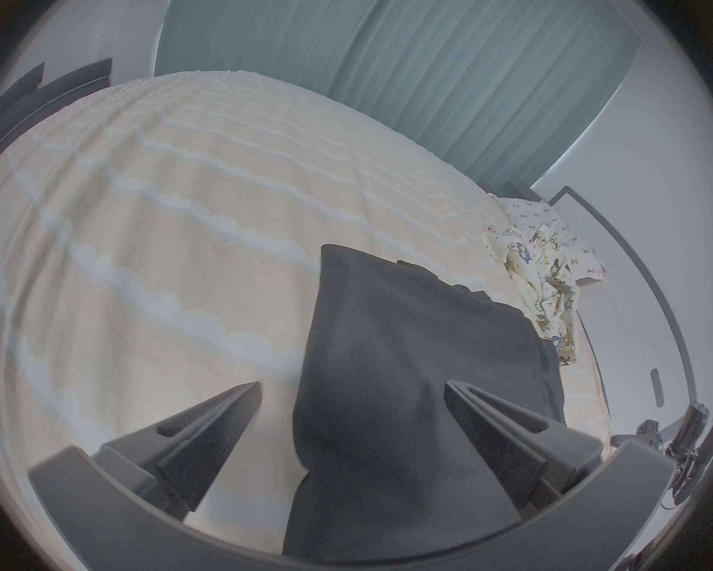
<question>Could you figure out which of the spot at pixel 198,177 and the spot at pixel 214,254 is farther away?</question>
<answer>The spot at pixel 198,177 lies farther out.</answer>
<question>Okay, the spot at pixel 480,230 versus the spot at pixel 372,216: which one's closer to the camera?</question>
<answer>Closer: the spot at pixel 372,216</answer>
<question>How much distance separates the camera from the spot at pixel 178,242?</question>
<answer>Somewhere near 105 mm.</answer>
